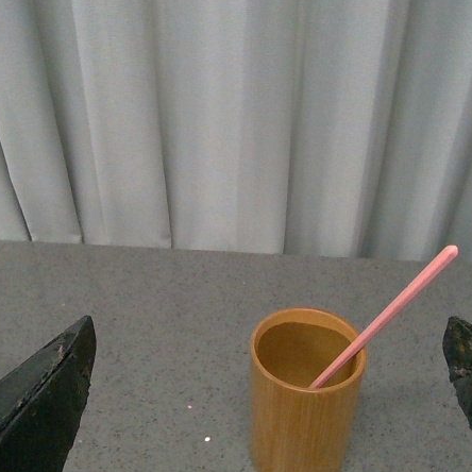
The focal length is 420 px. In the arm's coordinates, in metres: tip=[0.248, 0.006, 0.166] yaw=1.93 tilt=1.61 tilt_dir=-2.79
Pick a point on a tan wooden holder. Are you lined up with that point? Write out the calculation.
Tan wooden holder: pixel (306, 394)
Spot straight below the gripper: below the picture
Offset right in the picture ≈ 0.040 m
Offset up in the picture ≈ 0.117 m
Picture right, in the arm's axes = (cos(yaw), sin(yaw)) = (cos(1.93), sin(1.93)) = (-0.352, 0.936)
Picture up, in the arm's axes = (-sin(yaw), cos(yaw)) = (-0.936, -0.352)
Move = offset right × picture right + offset up × picture up = 0.040 × (-0.352, 0.936) + 0.117 × (-0.936, -0.352) = (-0.124, -0.004) m
Target = tip + move = (0.248, 0.006) + (-0.124, -0.004) = (0.124, 0.002) m
Length of the move = √((-0.124)² + (-0.004)²) = 0.124 m
Lined up (within 0.02 m)? 0.124 ≥ 0.02, so no
